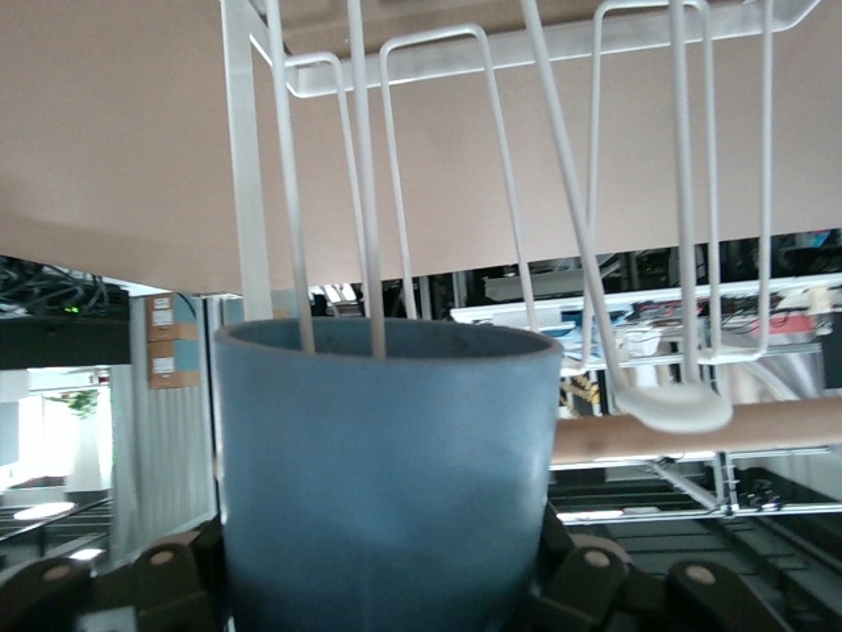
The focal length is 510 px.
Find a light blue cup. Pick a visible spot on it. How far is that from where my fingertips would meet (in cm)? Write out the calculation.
Where the fingertips would meet: pixel (393, 514), depth: about 16.4 cm
Light blue cup: pixel (384, 483), depth: about 8.3 cm
Forward = object depth - fingertip depth = 8.3 - 16.4 = -8.1 cm
Right of the fingertips: about 0.4 cm
Down from the fingertips: about -3.6 cm
Straight-line distance = sqrt(forward^2 + right^2 + down^2) = sqrt((-8.1)^2 + 0.4^2 + (-3.6)^2) = 8.9 cm
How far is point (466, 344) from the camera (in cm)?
15.6
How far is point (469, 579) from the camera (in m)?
0.092
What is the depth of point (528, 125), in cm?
32.2
